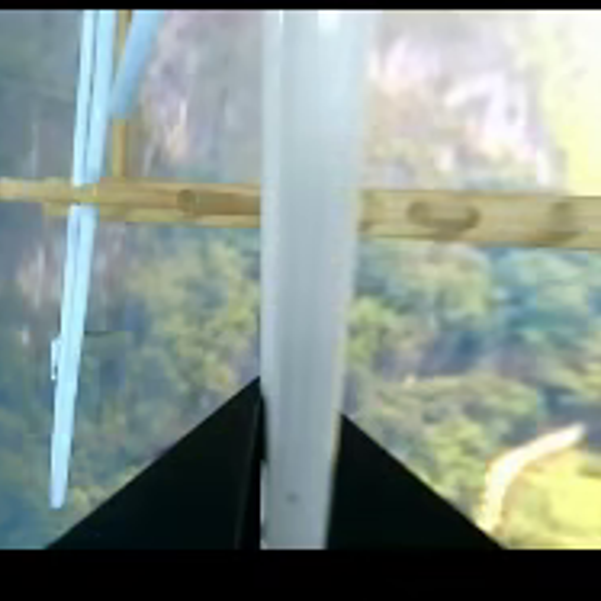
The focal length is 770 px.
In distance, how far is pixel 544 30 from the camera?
0.283m

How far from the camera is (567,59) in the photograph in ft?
0.922

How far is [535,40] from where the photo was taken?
28.4 cm

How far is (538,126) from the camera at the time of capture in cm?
28.6
